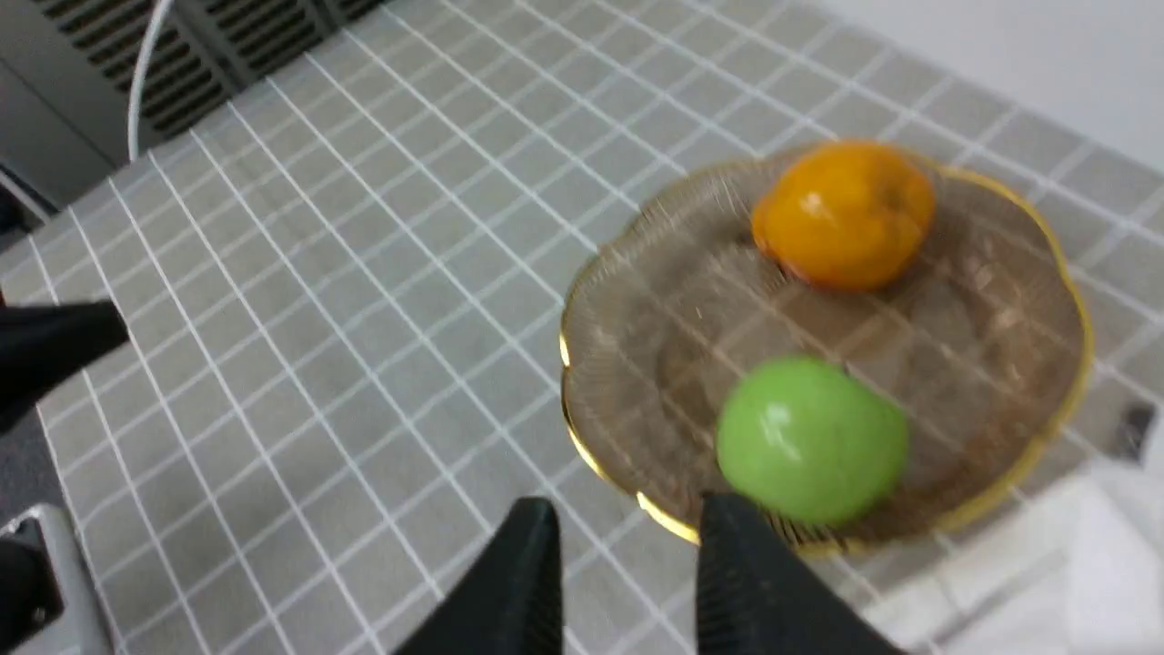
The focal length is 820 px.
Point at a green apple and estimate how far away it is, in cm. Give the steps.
Pixel: (814, 435)
Opposite edges: (729, 396), (891, 490)
Apparent span = √((891 − 729)² + (490 − 396)²) = 187 px
Physical span ≈ 7.7 cm
Distance from the camera = focal length × physical span ÷ apparent span = 820 × 7.7 ÷ 187 = 33.8 cm
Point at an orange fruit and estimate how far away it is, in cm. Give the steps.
Pixel: (842, 219)
Opposite edges: (796, 275), (903, 154)
Apparent span = √((903 − 796)² + (275 − 154)²) = 162 px
Physical span ≈ 7.8 cm
Distance from the camera = focal length × physical span ÷ apparent span = 820 × 7.8 ÷ 162 = 39.5 cm
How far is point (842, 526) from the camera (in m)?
0.342
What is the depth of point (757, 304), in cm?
45.6
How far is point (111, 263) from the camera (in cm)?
62.6
